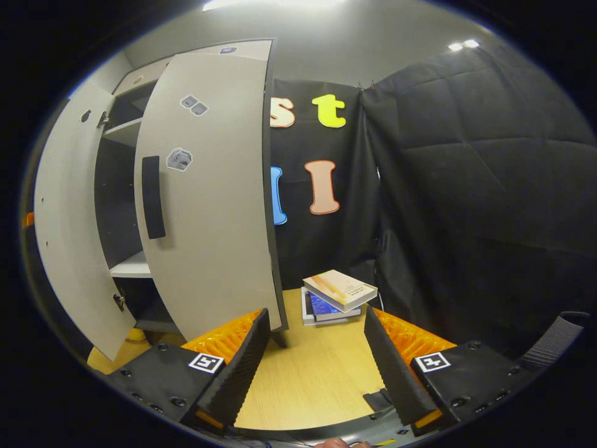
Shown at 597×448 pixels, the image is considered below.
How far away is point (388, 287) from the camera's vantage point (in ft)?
3.124

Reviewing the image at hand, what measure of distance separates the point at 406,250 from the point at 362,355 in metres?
0.639

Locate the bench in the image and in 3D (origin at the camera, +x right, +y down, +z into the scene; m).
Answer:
[316,379], at (0.035, 0.466, 0.371)

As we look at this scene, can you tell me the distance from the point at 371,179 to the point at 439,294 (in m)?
0.729

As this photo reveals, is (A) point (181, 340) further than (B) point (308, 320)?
No

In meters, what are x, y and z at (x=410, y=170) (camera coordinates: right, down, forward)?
(0.472, -0.266, 0.721)

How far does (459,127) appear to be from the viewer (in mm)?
437

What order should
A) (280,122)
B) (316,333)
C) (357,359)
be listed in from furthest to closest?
(280,122)
(316,333)
(357,359)

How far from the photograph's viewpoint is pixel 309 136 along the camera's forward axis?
2.924 ft

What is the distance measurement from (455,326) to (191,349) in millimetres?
964

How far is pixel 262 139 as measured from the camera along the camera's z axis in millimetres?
362

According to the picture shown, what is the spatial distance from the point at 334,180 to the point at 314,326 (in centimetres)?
75.0

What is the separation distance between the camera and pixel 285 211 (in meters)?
0.886

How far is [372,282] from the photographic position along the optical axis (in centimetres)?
102.5

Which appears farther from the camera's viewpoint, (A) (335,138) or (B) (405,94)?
(A) (335,138)

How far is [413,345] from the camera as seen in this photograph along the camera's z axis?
74 mm

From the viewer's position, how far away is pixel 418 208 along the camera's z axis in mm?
741

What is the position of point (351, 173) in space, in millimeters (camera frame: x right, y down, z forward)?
(276, -305, 989)

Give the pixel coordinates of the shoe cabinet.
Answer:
(124, 186)
